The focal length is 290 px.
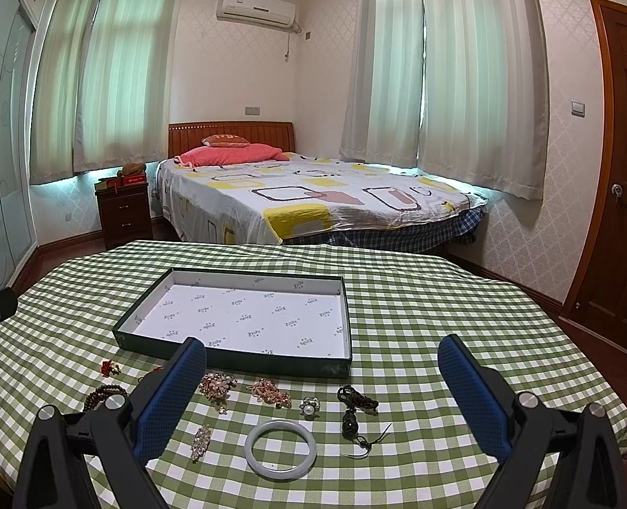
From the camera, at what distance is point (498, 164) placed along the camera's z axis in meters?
1.381

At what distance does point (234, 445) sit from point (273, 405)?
0.068m

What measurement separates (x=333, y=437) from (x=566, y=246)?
1.702m

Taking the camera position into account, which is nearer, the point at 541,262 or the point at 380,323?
the point at 380,323

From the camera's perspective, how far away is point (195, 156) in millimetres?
2134

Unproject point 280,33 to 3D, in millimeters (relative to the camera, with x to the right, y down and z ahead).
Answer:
(-379, -2452, 2491)

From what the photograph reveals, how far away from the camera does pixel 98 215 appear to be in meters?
2.057

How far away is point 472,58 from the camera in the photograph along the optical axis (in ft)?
4.096

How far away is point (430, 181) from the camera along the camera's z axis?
1670mm

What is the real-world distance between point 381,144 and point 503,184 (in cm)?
96.3

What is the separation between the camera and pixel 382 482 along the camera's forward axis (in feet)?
0.638

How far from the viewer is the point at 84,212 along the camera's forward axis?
6.449 ft

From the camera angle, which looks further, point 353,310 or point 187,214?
point 187,214

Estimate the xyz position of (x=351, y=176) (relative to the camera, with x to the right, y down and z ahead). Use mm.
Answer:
(218, -451, 1616)

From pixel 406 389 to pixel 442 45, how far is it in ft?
6.658

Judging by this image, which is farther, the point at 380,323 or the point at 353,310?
the point at 353,310

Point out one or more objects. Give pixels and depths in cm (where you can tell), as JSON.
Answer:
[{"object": "slim crystal pin", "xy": [200, 441], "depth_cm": 22.8}, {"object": "shallow dark-green box", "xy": [234, 359], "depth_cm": 32.0}, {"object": "pale jade bangle", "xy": [280, 449]}, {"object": "round table", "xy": [470, 314], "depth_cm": 46.2}, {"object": "black corded pendant", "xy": [350, 427], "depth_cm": 24.9}, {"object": "pearl ring", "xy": [310, 406]}]

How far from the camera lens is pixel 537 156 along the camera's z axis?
116.4 centimetres
